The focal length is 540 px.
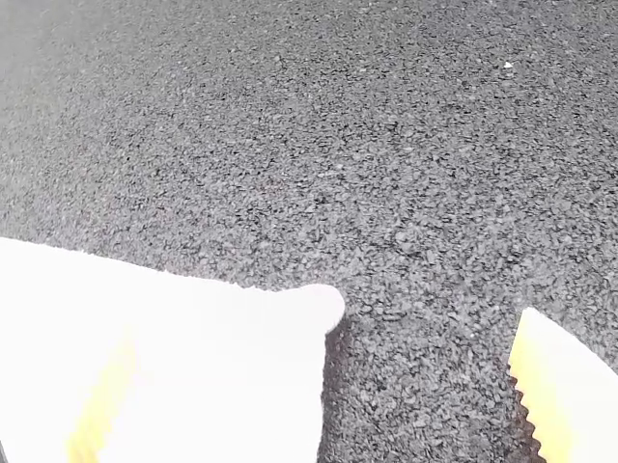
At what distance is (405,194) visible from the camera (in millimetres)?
144

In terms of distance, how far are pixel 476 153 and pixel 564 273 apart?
0.145 feet

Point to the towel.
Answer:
(232, 357)

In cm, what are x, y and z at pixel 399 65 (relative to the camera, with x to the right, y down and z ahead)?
(2.8, -6.0, 17.0)

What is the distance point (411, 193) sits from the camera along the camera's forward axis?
0.144m

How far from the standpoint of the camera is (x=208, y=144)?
0.579 ft

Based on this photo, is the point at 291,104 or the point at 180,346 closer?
the point at 180,346

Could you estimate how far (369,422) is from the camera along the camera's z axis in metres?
0.116

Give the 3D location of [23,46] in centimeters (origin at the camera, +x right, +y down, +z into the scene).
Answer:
(-20.5, -13.7, 29.5)

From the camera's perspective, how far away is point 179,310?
14.3 centimetres

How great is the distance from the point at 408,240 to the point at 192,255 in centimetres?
6.3

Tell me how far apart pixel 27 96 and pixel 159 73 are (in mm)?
104

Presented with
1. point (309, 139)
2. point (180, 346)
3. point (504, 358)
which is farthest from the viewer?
point (309, 139)

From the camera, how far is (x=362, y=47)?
0.180 m

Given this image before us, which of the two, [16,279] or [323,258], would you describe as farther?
[16,279]

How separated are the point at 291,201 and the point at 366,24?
8.2 centimetres

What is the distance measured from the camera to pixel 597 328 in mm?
109

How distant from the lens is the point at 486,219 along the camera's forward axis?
133mm
